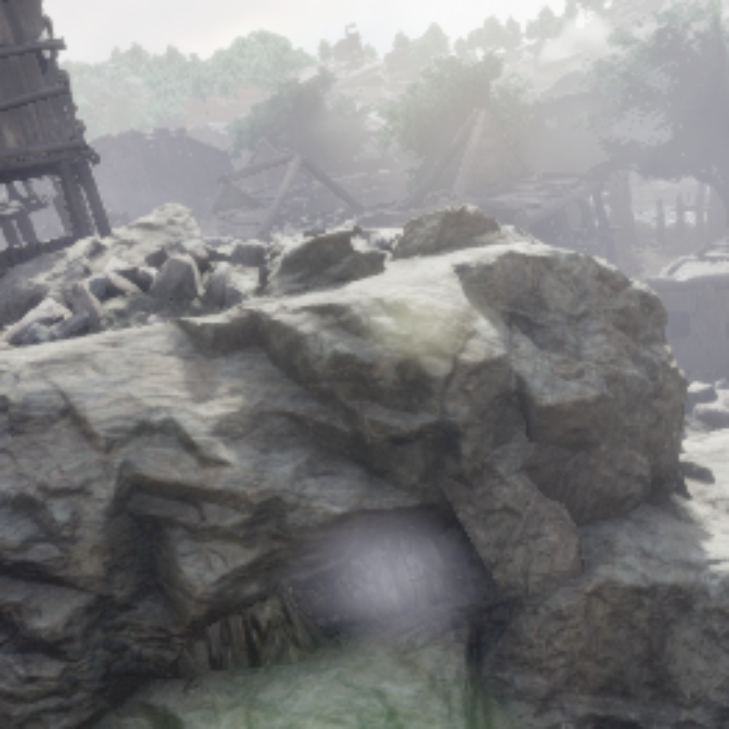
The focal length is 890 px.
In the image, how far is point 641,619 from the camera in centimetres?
927

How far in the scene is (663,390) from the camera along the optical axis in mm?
11920

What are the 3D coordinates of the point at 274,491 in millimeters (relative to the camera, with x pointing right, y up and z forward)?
(-921, -1347, 9247)

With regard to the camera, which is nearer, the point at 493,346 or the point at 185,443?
the point at 185,443

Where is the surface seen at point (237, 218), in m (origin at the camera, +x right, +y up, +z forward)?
(-5.58, 6.40, 40.95)

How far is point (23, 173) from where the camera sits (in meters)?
19.8

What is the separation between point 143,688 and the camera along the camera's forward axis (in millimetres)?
9314

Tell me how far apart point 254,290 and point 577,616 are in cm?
610

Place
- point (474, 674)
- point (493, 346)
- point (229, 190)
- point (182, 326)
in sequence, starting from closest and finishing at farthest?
point (474, 674)
point (493, 346)
point (182, 326)
point (229, 190)

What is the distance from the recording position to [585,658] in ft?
30.2

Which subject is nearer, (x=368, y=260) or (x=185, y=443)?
(x=185, y=443)

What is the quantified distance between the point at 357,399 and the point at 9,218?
77.6 feet

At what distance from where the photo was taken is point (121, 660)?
9247mm

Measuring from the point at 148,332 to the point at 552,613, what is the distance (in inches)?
226

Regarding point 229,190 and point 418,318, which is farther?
point 229,190

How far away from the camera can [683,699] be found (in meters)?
9.25

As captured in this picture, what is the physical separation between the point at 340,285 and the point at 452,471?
2.99m

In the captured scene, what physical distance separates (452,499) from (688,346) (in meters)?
20.4

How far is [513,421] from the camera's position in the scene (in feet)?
32.9

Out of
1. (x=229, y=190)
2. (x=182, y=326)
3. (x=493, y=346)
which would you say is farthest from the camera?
(x=229, y=190)

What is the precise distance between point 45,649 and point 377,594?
343cm

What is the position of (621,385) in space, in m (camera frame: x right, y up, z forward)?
(3.25, -0.29, 11.03)

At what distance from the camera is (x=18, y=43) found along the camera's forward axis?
716 inches
